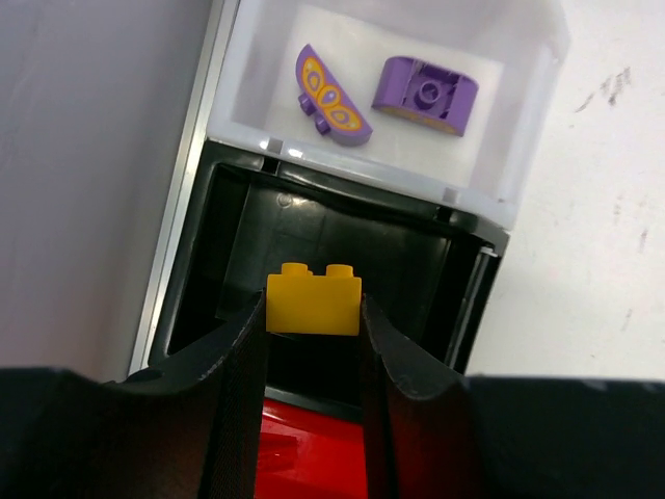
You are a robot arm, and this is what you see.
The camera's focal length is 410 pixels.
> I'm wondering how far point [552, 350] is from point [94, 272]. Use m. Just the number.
0.306
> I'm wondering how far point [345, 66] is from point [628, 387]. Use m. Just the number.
0.272
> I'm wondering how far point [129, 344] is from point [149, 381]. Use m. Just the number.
0.252
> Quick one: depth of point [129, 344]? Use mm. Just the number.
291
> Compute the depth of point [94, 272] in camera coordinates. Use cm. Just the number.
23.9
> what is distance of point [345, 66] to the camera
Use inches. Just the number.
10.6
